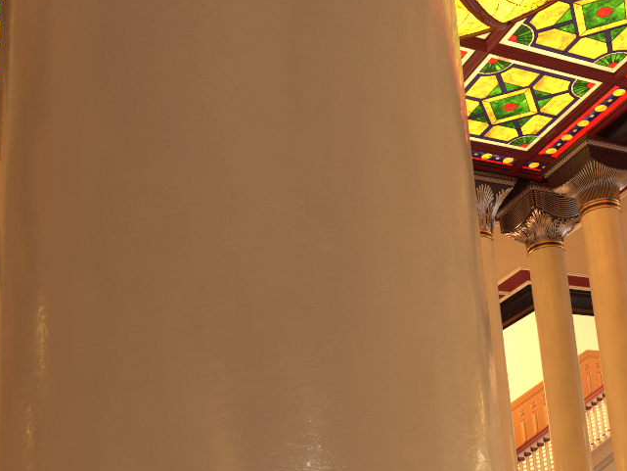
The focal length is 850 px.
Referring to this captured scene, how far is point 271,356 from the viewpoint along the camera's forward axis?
45 cm

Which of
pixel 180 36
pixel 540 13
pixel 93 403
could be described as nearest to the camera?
pixel 93 403

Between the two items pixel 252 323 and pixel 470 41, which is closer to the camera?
pixel 252 323

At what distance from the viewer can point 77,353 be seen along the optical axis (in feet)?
1.55

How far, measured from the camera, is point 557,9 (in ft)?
21.3

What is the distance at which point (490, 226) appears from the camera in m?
7.99

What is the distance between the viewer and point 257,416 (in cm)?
44

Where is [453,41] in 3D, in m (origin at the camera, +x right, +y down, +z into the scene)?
(0.10, -0.14, 0.67)

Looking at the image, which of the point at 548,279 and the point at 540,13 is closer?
the point at 540,13

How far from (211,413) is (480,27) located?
238 inches

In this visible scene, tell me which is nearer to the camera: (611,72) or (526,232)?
(611,72)

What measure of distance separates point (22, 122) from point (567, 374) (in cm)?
757

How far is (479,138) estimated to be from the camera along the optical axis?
8014 millimetres

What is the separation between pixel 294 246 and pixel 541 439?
1296 cm

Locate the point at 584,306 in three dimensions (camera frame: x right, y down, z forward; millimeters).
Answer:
(3808, 960, 11711)

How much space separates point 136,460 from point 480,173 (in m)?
7.72

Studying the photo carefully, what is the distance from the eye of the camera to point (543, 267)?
26.5ft

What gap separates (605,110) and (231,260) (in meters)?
7.75

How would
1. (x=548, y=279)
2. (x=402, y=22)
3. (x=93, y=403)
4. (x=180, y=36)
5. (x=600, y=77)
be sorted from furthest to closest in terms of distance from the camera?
(x=548, y=279) > (x=600, y=77) > (x=402, y=22) > (x=180, y=36) > (x=93, y=403)

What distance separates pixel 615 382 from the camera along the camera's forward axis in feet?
22.4

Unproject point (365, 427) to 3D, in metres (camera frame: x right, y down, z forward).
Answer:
(0.03, 0.10, 0.45)

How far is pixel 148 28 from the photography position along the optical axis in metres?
0.54

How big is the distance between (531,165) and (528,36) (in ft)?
6.52
